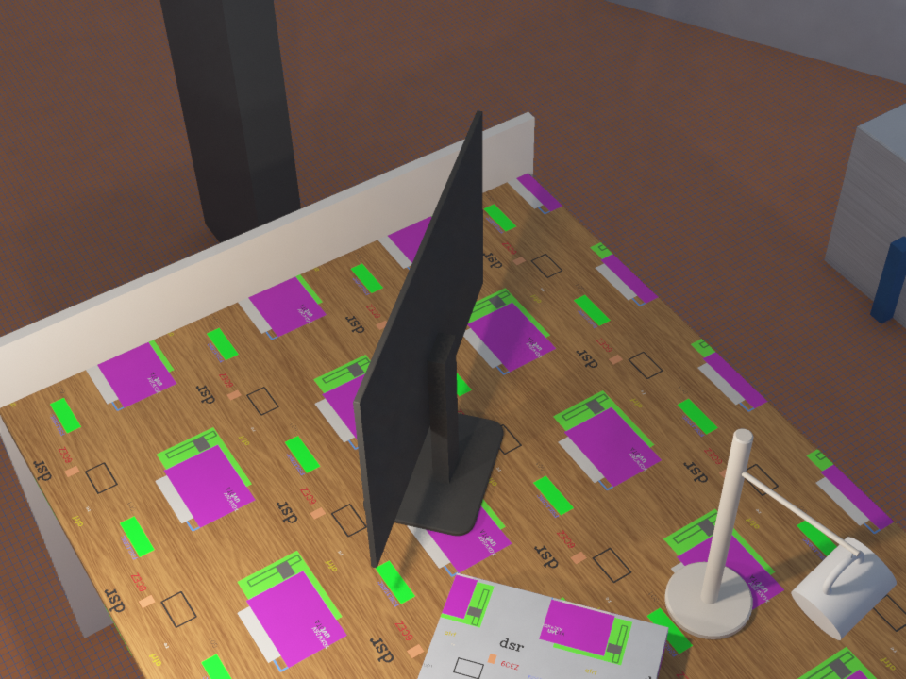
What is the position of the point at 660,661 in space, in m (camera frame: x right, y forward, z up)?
(0.272, 1.839, -0.423)

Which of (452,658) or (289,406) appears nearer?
(452,658)

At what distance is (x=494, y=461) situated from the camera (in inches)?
83.62

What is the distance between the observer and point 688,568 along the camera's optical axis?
1.98 meters

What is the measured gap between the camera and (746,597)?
194.8cm

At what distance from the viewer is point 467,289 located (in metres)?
2.09

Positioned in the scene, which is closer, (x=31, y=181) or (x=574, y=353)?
(x=574, y=353)

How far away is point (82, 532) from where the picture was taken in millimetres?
2061

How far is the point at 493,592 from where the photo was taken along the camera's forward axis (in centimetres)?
191.5

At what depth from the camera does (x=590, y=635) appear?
1.87 metres

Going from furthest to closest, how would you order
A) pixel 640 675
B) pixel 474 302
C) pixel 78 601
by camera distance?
1. pixel 78 601
2. pixel 474 302
3. pixel 640 675

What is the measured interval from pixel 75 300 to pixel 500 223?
131.4 cm

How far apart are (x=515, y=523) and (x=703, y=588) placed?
0.29 metres

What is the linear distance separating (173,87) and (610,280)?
6.375ft

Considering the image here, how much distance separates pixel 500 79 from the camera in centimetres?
390.8

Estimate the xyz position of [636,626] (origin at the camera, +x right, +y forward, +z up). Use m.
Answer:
(0.245, 1.875, -0.384)

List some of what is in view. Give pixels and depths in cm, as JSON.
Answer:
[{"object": "mug", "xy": [844, 588], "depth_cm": 165.4}]

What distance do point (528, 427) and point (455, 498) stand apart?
0.18 meters
